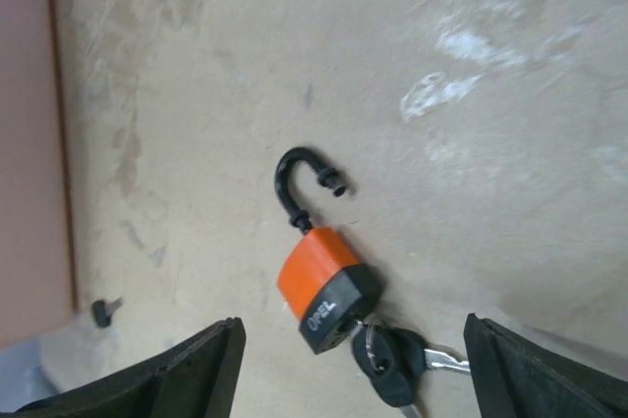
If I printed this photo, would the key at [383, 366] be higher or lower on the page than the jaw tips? lower
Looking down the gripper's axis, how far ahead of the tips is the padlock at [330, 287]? 2.9cm
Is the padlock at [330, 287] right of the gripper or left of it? left
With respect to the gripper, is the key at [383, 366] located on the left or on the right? right
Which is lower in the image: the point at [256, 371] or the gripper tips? the point at [256, 371]
